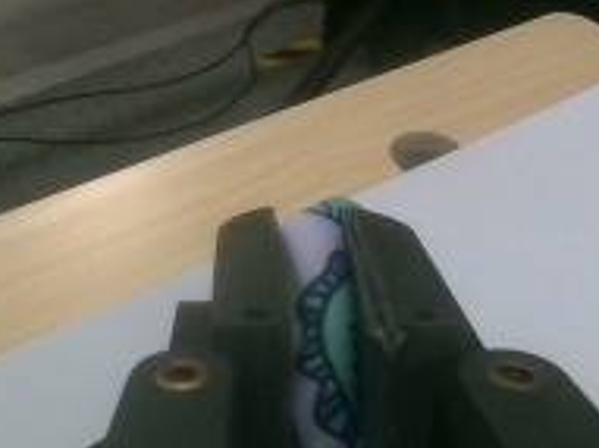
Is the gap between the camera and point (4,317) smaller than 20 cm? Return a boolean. false
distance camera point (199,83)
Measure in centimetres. 154.7 cm
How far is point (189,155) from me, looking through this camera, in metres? 0.409 m
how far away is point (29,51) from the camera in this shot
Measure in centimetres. 156.0 cm
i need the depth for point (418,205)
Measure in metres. 0.368 m
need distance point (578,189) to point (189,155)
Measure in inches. 8.8 in
